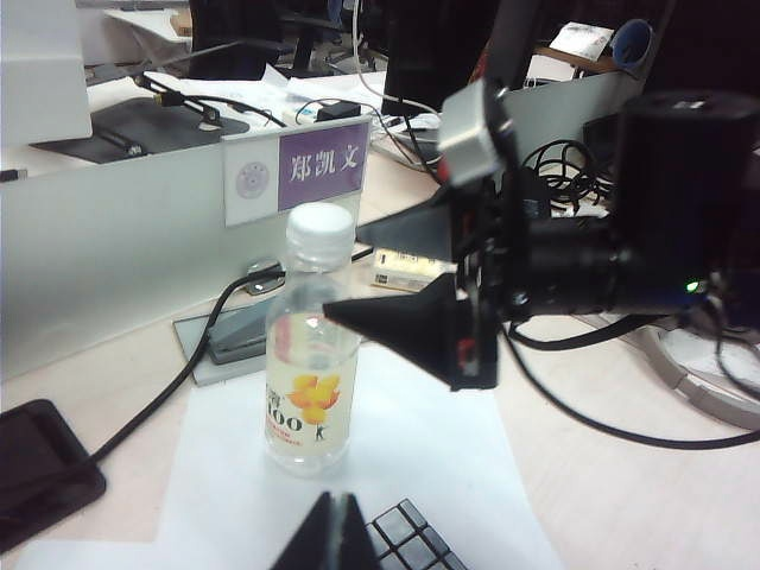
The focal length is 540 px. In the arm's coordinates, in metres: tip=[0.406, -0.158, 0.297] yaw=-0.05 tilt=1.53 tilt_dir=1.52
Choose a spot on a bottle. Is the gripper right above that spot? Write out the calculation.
Bottle: at (311, 346)
Where the gripper would land: below the image
Error right in the image ≈ -0.033 m
Error up in the image ≈ 0.208 m
Image right, in the arm's axes = (cos(yaw), sin(yaw)) = (cos(-0.05), sin(-0.05)) = (0.999, -0.050)
Image up, in the arm's axes = (-sin(yaw), cos(yaw)) = (0.050, 0.999)
Move = error right * image right + error up * image up = -0.033 * (0.999, -0.050) + 0.208 * (0.050, 0.999) = (-0.023, 0.209) m
Goal = tip + move = (0.406, -0.158) + (-0.023, 0.209) = (0.383, 0.051) m
Length of the move = sqrt((-0.023)^2 + 0.209^2) = 0.210 m
Lined up (within 0.02 m)? 0.210 >= 0.02, so no
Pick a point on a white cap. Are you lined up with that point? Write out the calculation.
White cap: at (321, 229)
Where the gripper would land: below the image
Error right in the image ≈ -0.029 m
Error up in the image ≈ 0.217 m
Image right, in the arm's axes = (cos(yaw), sin(yaw)) = (cos(-0.05), sin(-0.05)) = (0.999, -0.050)
Image up, in the arm's axes = (-sin(yaw), cos(yaw)) = (0.050, 0.999)
Move = error right * image right + error up * image up = -0.029 * (0.999, -0.050) + 0.217 * (0.050, 0.999) = (-0.018, 0.218) m
Goal = tip + move = (0.406, -0.158) + (-0.018, 0.218) = (0.388, 0.060) m
Length of the move = sqrt((-0.018)^2 + 0.218^2) = 0.219 m
Lined up (within 0.02 m)? 0.219 >= 0.02, so no
